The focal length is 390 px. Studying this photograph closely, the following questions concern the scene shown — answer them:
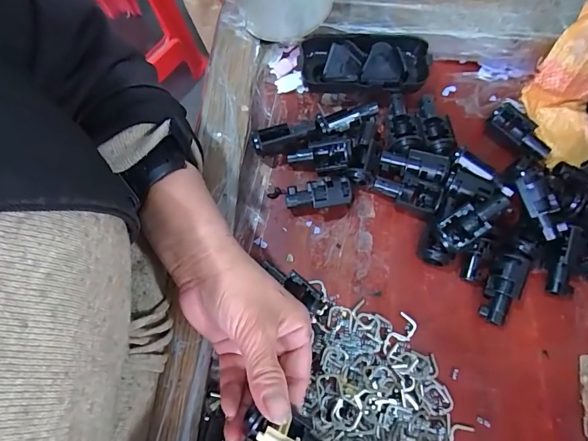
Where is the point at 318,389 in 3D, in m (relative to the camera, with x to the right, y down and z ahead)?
(0.017, 0.121, 0.281)

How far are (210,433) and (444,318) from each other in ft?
0.622

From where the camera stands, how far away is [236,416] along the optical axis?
0.745ft

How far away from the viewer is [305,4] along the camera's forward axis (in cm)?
32.7

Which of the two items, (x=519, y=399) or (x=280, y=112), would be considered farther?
(x=280, y=112)

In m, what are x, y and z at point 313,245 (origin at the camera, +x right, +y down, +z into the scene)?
(0.015, 0.021, 0.317)

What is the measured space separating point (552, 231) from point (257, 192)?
0.223 m

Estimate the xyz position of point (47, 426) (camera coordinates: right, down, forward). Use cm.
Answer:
(-8.2, 6.9, 12.5)

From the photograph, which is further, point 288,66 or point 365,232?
point 288,66

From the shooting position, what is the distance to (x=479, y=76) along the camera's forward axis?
0.372m

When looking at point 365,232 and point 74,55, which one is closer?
point 74,55

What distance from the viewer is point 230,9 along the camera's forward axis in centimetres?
36.1

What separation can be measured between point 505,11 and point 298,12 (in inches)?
7.18

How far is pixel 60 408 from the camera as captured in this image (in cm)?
13.0

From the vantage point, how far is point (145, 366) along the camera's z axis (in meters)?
0.238

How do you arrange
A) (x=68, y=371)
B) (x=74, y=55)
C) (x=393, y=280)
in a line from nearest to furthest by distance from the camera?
(x=68, y=371) < (x=74, y=55) < (x=393, y=280)

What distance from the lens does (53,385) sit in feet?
0.423

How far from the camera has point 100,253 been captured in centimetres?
15.6

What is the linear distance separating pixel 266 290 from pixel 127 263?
3.25 inches

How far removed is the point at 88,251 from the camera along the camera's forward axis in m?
0.150

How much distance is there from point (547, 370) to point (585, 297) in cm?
6.5

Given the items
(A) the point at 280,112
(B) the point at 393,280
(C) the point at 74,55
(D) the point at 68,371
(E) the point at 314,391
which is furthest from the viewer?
(A) the point at 280,112

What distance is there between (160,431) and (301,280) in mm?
141
